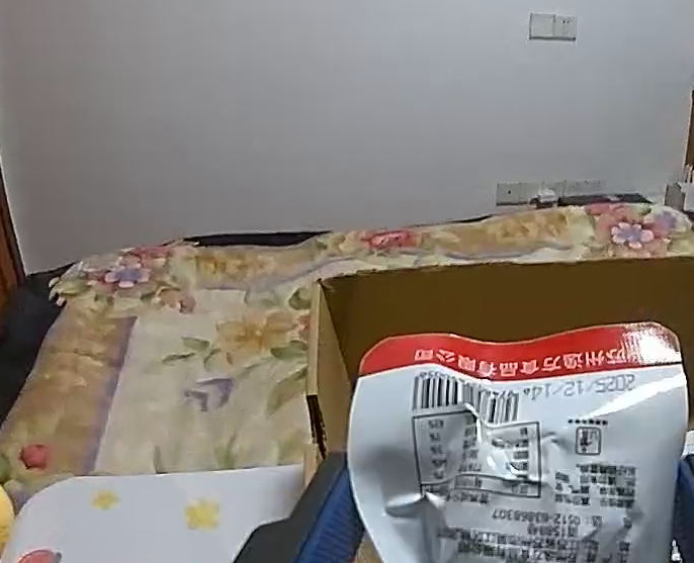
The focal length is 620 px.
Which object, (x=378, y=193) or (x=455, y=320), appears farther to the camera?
(x=378, y=193)

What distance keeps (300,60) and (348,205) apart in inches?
20.81

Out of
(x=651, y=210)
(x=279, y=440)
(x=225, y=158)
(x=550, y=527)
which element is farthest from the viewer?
(x=225, y=158)

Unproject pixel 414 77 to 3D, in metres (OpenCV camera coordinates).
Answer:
(0.196, -0.668, 1.961)

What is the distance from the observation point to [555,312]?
356 mm

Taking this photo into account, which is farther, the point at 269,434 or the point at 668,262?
the point at 269,434

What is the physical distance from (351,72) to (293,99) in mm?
204

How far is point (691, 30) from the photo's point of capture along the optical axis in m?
1.883

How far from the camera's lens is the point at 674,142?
208.3 centimetres

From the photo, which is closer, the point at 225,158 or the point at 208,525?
the point at 208,525

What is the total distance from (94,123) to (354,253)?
47.13 inches

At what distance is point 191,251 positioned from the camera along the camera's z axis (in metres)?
1.332

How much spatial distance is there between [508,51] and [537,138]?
0.339m

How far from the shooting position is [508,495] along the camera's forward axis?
0.097 meters

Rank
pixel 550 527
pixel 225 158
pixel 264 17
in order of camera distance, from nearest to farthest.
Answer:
pixel 550 527 < pixel 264 17 < pixel 225 158

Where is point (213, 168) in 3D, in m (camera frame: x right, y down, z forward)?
(-0.460, -0.374, 2.050)

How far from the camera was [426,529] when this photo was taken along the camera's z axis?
0.328ft

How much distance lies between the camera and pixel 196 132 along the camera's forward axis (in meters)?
1.992

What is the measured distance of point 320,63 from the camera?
6.298 ft

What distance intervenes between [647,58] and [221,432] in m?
1.936

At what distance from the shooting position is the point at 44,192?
6.678ft

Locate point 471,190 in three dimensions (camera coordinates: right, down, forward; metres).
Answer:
(0.433, -0.322, 2.149)

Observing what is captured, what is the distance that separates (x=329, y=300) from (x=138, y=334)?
78.2 cm
